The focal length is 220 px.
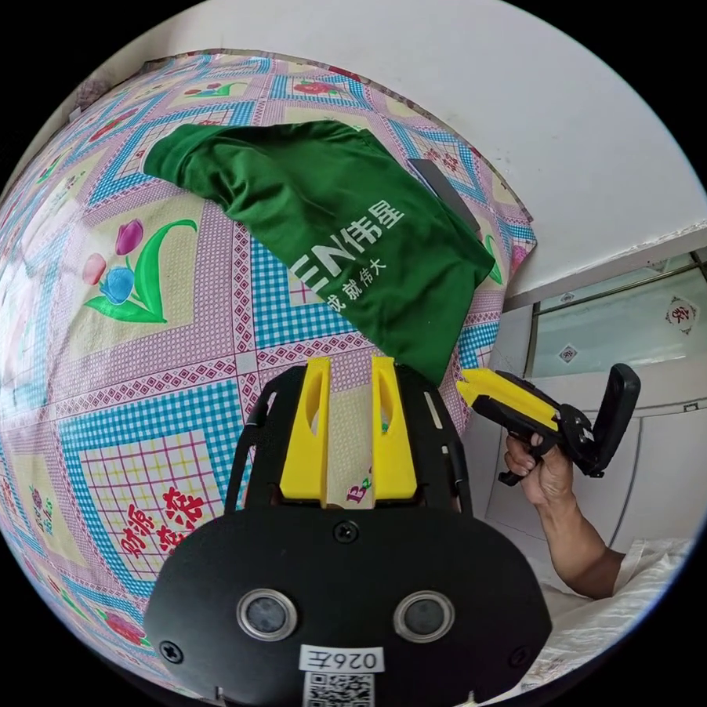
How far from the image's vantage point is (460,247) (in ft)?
0.988

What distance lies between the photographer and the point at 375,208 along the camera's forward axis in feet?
0.785

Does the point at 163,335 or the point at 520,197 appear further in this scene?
the point at 520,197

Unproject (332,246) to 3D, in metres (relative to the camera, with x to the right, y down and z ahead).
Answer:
(-0.020, -0.104, 0.201)

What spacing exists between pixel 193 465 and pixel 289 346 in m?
0.149

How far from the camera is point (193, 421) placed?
16.5 cm

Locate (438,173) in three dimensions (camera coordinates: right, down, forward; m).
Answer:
(0.168, -0.360, 0.335)

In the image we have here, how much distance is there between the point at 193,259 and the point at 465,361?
379 mm

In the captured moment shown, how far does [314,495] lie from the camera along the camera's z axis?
60mm

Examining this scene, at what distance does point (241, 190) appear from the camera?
0.574ft

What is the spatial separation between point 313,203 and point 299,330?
5.40 inches

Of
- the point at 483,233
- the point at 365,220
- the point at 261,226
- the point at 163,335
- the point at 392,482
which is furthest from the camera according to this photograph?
the point at 483,233

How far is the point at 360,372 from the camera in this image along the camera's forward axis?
23.3 centimetres

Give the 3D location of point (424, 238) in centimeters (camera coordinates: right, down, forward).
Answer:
(9.6, -15.7, 27.0)

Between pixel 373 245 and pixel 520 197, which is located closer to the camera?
pixel 373 245

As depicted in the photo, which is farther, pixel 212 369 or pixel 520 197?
pixel 520 197

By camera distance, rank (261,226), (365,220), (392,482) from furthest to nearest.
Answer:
(365,220) > (261,226) > (392,482)

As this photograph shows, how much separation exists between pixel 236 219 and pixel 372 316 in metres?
0.181

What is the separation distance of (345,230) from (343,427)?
0.213 metres

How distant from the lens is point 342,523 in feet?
0.155

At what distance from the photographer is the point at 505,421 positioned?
0.666ft

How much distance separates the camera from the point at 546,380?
1.336 m

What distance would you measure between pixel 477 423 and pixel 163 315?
1.759 m
